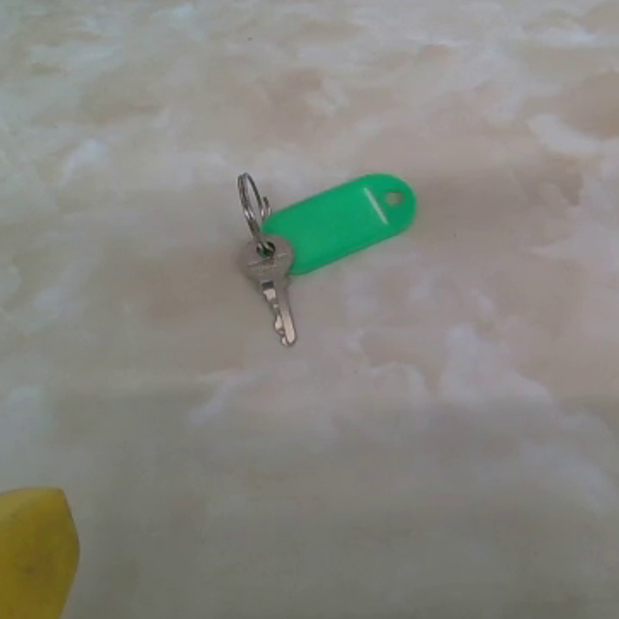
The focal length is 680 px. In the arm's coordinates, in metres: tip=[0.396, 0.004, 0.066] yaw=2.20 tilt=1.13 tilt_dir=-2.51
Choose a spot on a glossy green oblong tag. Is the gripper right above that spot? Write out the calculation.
Glossy green oblong tag: pixel (342, 223)
Where the gripper would land: (403, 618)
Error right in the image ~ -0.017 m
Error up in the image ~ 0.102 m
Image right, in the arm's axes = (cos(yaw), sin(yaw)) = (cos(2.20), sin(2.20)) = (-0.589, 0.808)
Image up, in the arm's axes = (-sin(yaw), cos(yaw)) = (-0.808, -0.589)
Move = error right * image right + error up * image up = -0.017 * (-0.589, 0.808) + 0.102 * (-0.808, -0.589) = (-0.072, -0.074) m
Goal = tip + move = (0.396, 0.004) + (-0.072, -0.074) = (0.324, -0.070) m
Length of the move = sqrt((-0.072)**2 + (-0.074)**2) = 0.103 m
Lined up (within 0.02 m)? 0.103 >= 0.02, so no
